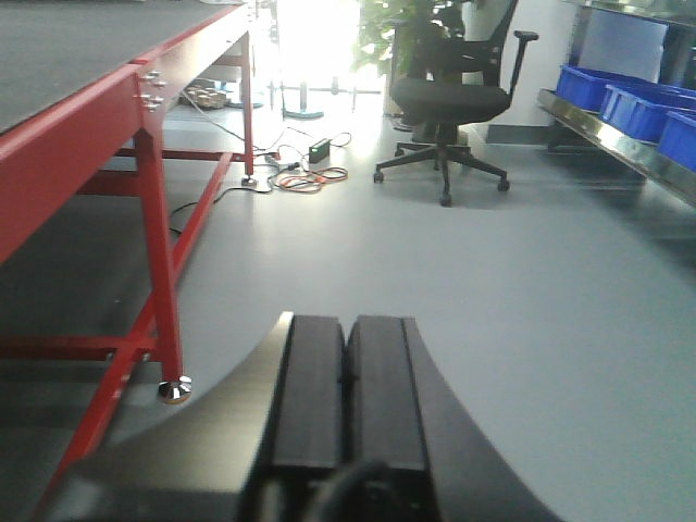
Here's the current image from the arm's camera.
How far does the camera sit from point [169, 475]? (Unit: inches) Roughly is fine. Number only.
3
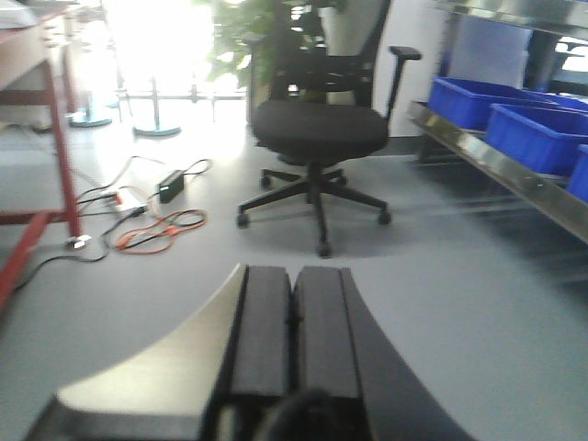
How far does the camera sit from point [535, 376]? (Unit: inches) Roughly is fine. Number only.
49
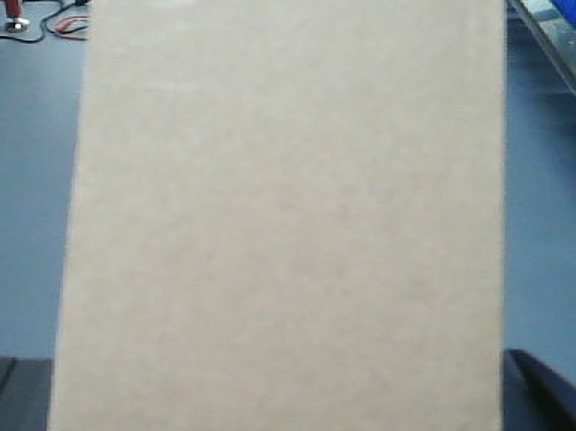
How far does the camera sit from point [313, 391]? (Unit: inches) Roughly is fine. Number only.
3
